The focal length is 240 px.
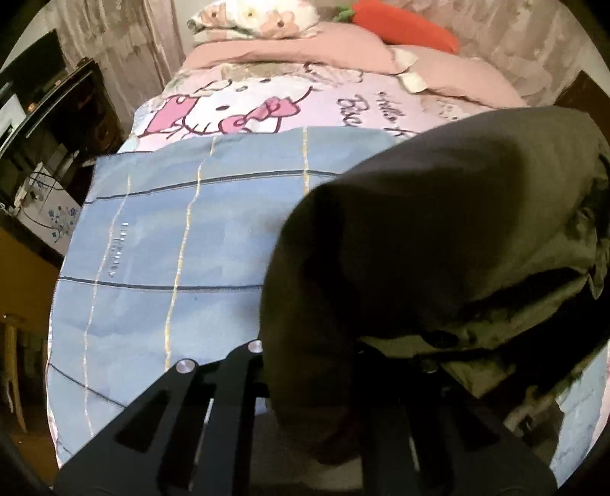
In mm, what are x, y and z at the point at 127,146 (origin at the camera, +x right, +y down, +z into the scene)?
(-397, -213, 377)

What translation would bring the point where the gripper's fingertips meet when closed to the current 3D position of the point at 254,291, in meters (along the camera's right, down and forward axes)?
(-0.056, 0.018, 0.117)

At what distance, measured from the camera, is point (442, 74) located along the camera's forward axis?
1.616 feet

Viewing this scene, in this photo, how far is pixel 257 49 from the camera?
1.615ft

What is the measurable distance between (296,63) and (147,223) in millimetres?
591

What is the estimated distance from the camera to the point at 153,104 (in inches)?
18.12

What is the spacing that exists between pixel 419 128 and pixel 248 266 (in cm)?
42.8

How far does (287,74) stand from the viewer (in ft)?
1.64

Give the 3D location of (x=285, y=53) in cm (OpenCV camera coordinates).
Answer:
(-5.8, -53.5, 50.4)

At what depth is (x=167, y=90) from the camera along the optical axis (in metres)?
0.49

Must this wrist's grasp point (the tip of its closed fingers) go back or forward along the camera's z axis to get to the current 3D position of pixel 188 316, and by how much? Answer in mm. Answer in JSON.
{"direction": "forward", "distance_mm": 102}

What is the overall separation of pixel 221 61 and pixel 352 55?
386 mm

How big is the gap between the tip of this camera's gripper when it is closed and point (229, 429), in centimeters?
9.1

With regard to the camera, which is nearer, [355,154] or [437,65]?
[355,154]

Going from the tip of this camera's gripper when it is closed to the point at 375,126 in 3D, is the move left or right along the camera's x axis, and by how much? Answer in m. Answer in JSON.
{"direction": "right", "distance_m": 0.131}

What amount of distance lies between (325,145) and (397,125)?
18.4 centimetres

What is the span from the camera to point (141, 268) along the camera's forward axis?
10.14 inches

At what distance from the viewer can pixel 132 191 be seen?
1.042ft

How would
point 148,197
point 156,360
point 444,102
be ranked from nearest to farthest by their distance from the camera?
point 156,360 < point 148,197 < point 444,102

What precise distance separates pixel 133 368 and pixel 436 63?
1014mm

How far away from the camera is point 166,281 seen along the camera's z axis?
0.822ft

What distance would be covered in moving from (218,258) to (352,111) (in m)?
0.37

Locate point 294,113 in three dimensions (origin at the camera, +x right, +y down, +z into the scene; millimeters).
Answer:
(-21, -247, 401)

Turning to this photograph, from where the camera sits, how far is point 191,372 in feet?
0.21

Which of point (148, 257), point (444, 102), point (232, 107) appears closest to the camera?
point (148, 257)

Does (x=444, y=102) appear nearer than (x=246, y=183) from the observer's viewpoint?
No

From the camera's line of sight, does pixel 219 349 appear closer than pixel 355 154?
Yes
